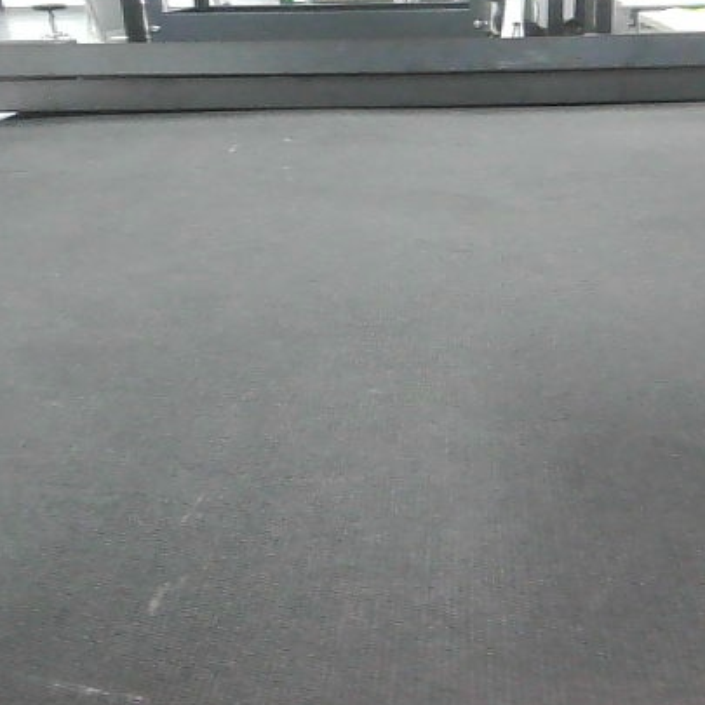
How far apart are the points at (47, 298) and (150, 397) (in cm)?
15.9
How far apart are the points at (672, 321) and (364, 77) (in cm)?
68.9
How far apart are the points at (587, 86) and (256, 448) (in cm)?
79.7
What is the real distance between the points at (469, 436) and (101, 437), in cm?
15.6
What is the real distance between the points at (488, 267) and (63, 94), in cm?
74.8
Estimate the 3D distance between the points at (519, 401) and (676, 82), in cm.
75.8
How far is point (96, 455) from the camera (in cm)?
35.0
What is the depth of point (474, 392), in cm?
39.8
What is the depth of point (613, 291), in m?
0.511
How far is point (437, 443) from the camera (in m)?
0.359
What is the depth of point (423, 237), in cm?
61.2
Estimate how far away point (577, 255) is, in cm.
57.1
